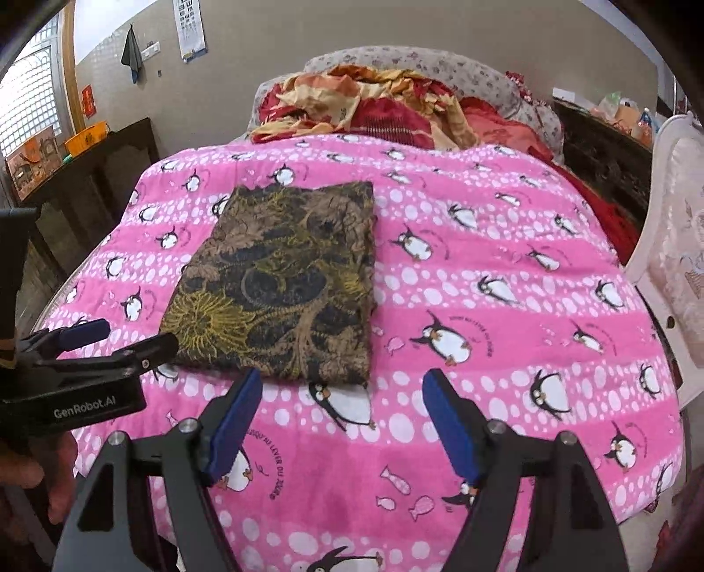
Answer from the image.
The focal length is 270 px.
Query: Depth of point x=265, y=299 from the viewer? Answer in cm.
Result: ~24.1 cm.
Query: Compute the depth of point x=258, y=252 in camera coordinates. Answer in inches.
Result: ~11.0 in.
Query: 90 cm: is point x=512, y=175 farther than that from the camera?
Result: No.
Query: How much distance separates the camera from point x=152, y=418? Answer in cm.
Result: ~18.5 cm.
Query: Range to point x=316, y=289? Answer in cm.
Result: ~24.2 cm.
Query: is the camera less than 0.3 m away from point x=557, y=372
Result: Yes.
